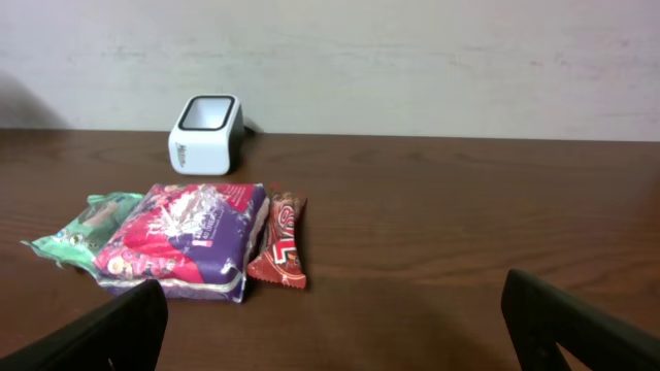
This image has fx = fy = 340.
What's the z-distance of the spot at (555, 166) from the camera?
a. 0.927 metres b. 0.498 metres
b. 0.498 metres
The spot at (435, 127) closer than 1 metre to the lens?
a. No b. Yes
b. Yes
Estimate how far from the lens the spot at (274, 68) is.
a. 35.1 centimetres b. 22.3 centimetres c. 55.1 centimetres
c. 55.1 centimetres
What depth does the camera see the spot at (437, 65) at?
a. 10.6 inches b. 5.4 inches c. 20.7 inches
c. 20.7 inches
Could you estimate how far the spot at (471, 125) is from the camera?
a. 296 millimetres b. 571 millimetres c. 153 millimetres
b. 571 millimetres
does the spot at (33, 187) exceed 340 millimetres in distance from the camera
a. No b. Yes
b. Yes
